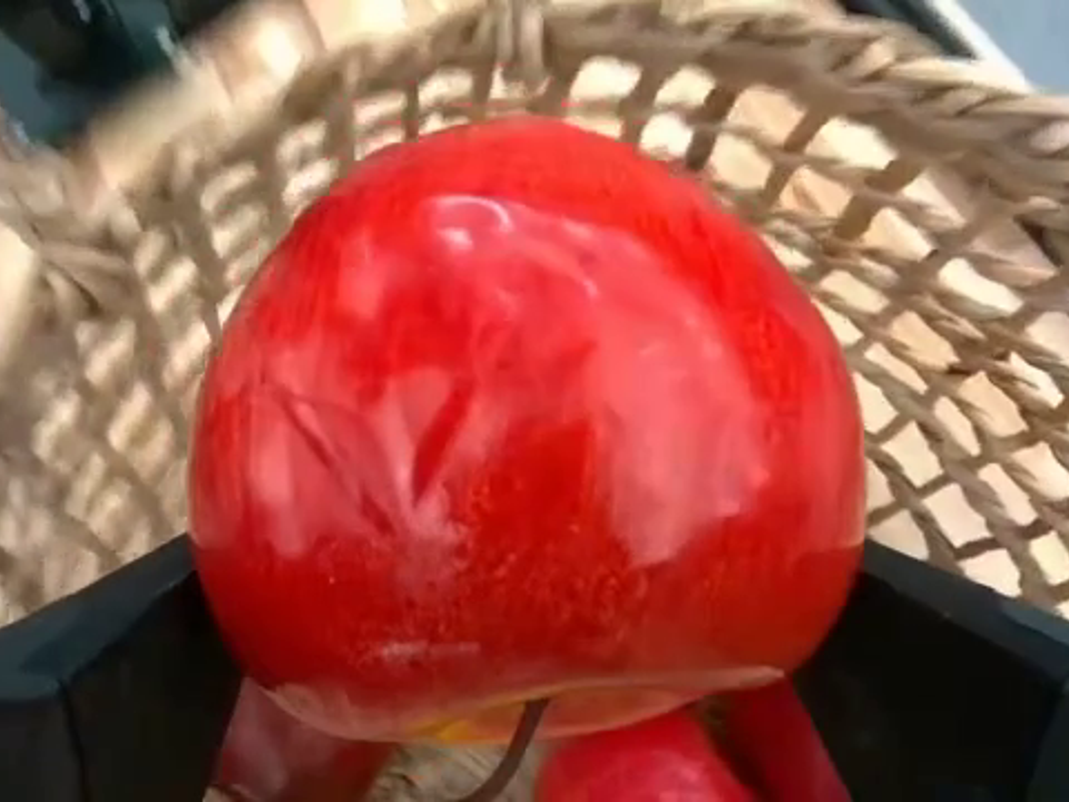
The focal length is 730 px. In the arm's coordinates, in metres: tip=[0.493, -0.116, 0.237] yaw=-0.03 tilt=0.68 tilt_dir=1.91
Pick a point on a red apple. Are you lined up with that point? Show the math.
Red apple: pixel (524, 424)
Where the gripper would land, going straight down: (517, 526)
Gap right in the picture: about 0.010 m
Gap up in the picture: about 0.004 m
Picture right, in the arm's axes = (cos(yaw), sin(yaw)) = (cos(-0.03), sin(-0.03)) = (1.000, -0.030)
Picture up, in the arm's axes = (-sin(yaw), cos(yaw)) = (0.030, 1.000)
Move = gap right * picture right + gap up * picture up = 0.010 * (1.000, -0.030) + 0.004 * (0.030, 1.000) = (0.010, 0.004) m
New position = tip + move = (0.493, -0.116) + (0.010, 0.004) = (0.503, -0.112) m
Length of the move = sqrt(0.010^2 + 0.004^2) = 0.011 m
Lined up (within 0.02 m)? 0.011 < 0.02, so yes
